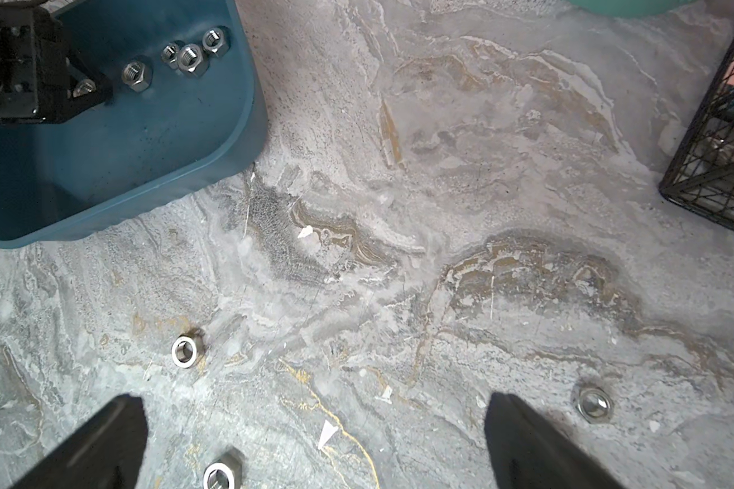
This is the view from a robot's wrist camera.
<question>If the robot kept only the right half of the image, would the part of the storage box located at (252, 113) still be visible?
[1] yes [2] no</question>
<answer>2</answer>
<question>If you stood behind the camera looking the way it points, which hand would be on the side of the storage box located at (252, 113): right or left?
[1] left [2] right</question>
<answer>1</answer>
